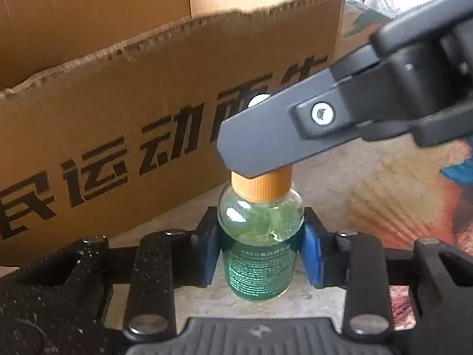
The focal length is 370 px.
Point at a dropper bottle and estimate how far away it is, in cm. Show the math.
Position in the image: (260, 237)
Endpoints: (223, 239), (301, 231)
Apparent span = sqrt((301 - 223)^2 + (239 - 231)^2) = 78 px
Actual span: about 2.8 cm
Distance = focal length * actual span / apparent span = 370 * 2.8 / 78 = 13.3 cm
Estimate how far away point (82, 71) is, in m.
0.13
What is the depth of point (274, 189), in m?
0.12
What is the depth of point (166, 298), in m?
0.07
